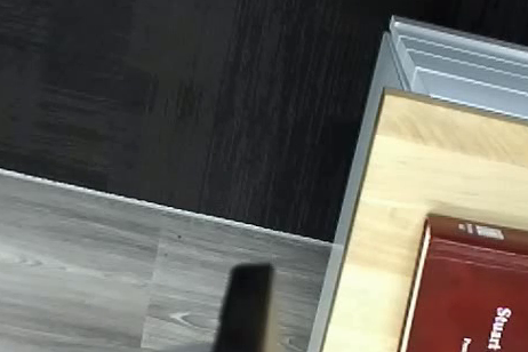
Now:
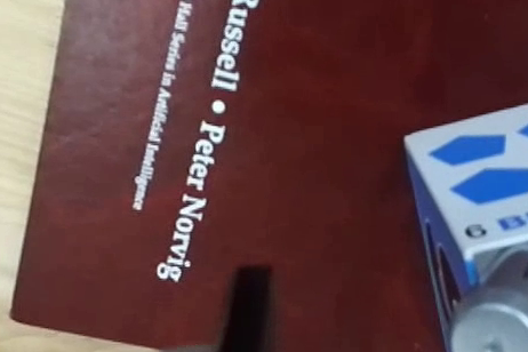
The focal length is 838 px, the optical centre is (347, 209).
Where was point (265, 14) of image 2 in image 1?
out of view
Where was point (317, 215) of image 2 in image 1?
out of view
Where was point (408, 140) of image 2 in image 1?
out of view
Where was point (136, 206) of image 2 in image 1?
out of view
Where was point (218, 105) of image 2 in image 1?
out of view
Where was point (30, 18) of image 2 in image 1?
out of view
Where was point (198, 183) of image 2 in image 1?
out of view
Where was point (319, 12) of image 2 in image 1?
out of view
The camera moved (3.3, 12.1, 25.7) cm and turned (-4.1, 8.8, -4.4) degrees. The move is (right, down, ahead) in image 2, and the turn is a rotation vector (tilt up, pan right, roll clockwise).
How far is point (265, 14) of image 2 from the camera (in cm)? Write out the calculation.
Match in image 1: out of view, so can't triangulate
Depth by eye ≈ 25.8 cm
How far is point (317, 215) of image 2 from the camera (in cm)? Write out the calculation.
Match in image 1: out of view, so can't triangulate
Depth by eye ≈ 28.5 cm
